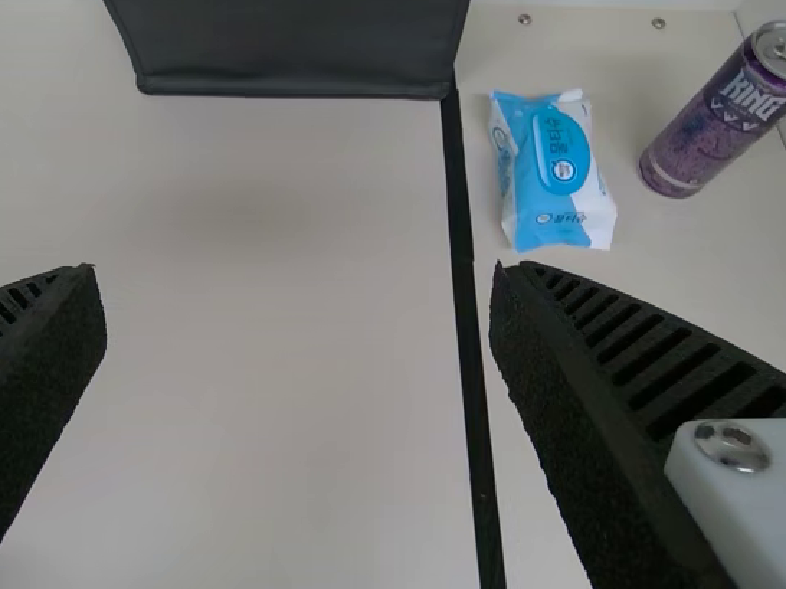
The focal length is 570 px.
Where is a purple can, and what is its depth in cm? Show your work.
Pixel: (726, 114)
Edges: (703, 86), (759, 138)
Apparent span = √((759 - 703)² + (138 - 86)²) = 76 px
Actual span ≈ 5.4 cm
Depth = focal length × actual span / apparent span = 570 × 5.4 / 76 = 40.5 cm
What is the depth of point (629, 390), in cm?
7.7
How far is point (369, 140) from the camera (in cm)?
51.7
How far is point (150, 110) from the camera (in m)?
0.527
